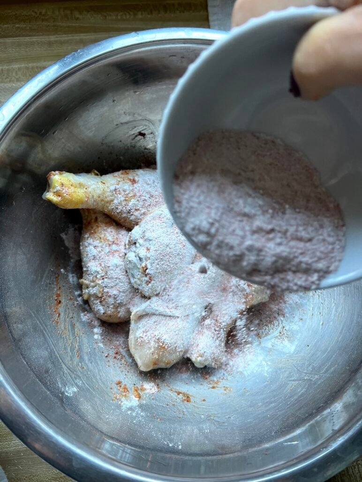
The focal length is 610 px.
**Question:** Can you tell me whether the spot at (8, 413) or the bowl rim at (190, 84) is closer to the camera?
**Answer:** bowl rim at (190, 84)

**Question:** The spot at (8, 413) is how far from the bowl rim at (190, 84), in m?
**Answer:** 0.186

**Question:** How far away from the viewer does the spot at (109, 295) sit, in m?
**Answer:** 0.372

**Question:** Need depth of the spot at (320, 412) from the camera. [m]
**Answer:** 0.338

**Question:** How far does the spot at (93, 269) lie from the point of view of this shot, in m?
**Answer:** 0.371

